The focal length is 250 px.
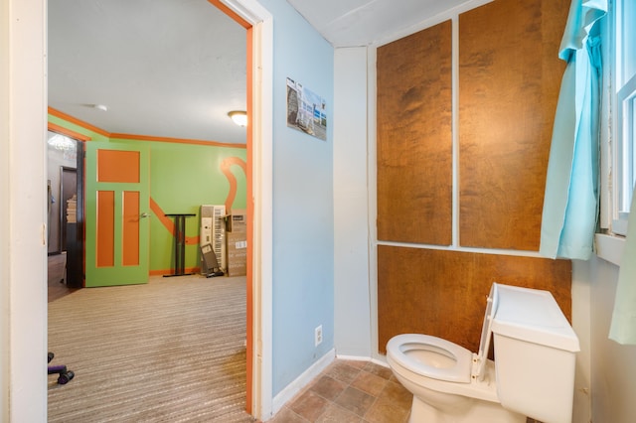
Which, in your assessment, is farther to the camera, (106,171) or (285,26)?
(106,171)

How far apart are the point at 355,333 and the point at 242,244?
295 centimetres

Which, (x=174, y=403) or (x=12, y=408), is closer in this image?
(x=12, y=408)

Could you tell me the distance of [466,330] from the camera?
1.46 m

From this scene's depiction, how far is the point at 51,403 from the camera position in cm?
141

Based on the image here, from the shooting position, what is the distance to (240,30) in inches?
69.7

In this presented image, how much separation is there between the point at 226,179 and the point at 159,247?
1621 mm

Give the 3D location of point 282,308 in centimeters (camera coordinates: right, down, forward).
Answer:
(-21, 56, 144)

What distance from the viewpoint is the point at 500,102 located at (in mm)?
1368

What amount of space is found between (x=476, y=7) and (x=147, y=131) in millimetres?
4481

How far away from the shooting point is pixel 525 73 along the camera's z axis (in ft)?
4.27

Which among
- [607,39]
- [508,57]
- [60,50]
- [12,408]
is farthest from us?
[60,50]

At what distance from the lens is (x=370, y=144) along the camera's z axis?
1811mm

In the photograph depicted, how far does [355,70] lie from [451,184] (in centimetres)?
109

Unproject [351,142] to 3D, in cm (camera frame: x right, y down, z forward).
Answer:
(25, -52, 186)

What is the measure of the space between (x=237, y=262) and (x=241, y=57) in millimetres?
3131

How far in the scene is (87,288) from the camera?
11.2 ft

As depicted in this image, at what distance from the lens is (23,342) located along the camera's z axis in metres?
0.65

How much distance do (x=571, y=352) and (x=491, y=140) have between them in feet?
3.47

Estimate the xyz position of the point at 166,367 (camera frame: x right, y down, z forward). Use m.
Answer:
(-1.07, 1.10, 1.74)

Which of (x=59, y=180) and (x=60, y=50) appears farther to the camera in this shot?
(x=59, y=180)

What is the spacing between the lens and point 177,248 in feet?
13.7

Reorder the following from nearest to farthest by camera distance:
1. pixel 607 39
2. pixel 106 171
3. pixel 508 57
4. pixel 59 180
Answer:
pixel 607 39
pixel 508 57
pixel 106 171
pixel 59 180
